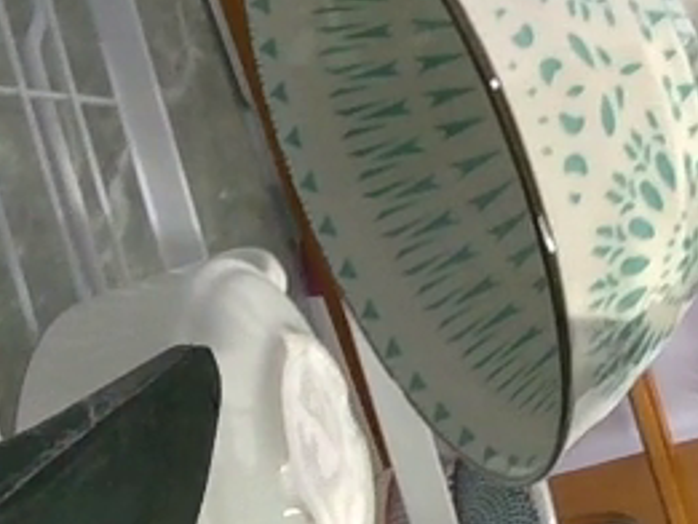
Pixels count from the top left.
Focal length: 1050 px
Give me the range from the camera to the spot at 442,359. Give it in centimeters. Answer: 22.1
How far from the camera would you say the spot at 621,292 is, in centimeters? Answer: 14.4
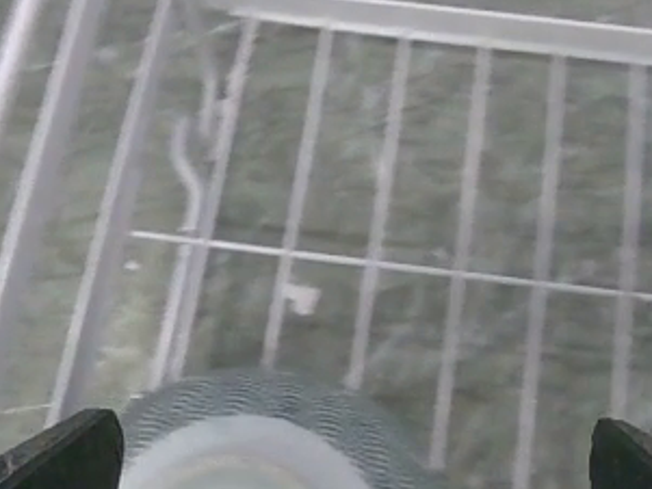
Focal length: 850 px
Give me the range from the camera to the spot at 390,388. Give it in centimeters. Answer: 29.4
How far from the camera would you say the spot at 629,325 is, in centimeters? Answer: 30.0
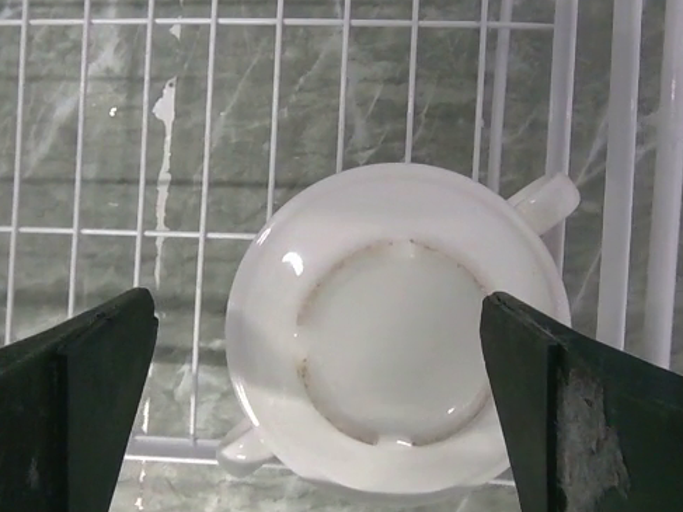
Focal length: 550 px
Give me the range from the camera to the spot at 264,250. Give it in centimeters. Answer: 16.7
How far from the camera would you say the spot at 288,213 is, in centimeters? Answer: 16.7
